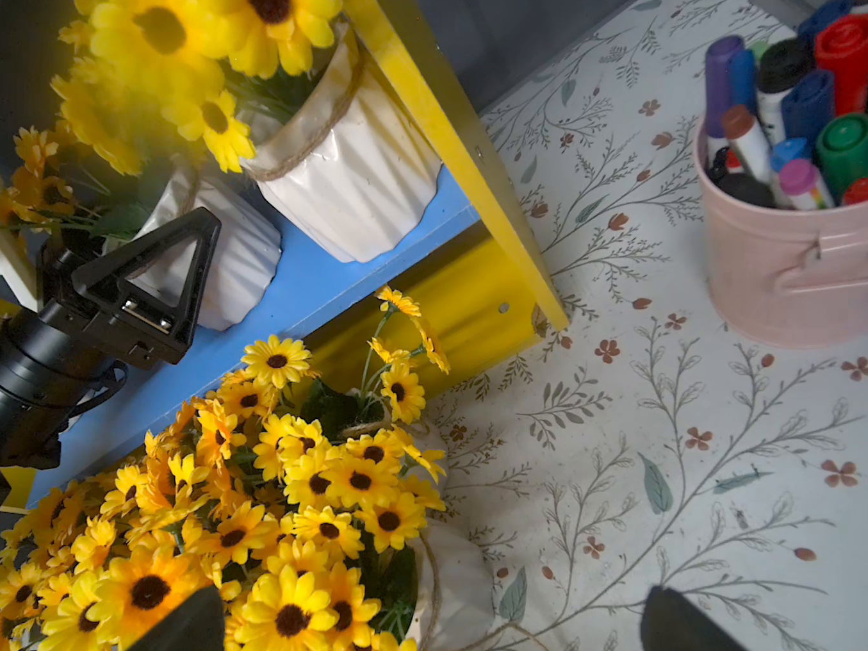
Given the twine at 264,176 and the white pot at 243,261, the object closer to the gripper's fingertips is the twine.
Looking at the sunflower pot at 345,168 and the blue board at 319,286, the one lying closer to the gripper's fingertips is the sunflower pot.
